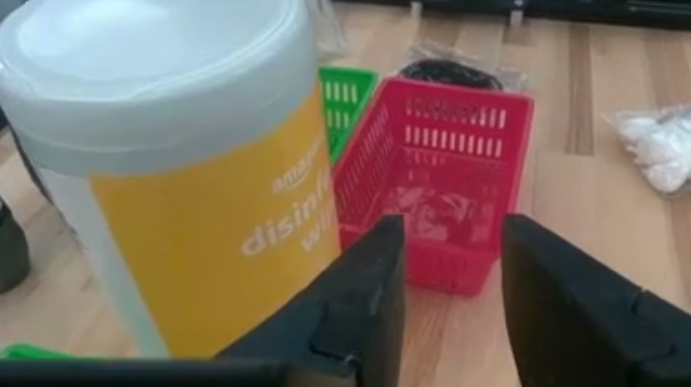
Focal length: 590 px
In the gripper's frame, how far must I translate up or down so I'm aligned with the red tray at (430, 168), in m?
down 0.123 meters
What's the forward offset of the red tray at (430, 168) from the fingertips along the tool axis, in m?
0.327 meters
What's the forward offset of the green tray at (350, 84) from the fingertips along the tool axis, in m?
0.347 meters
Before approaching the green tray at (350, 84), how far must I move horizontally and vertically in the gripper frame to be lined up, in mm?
left 56 millimeters; down 61 millimeters
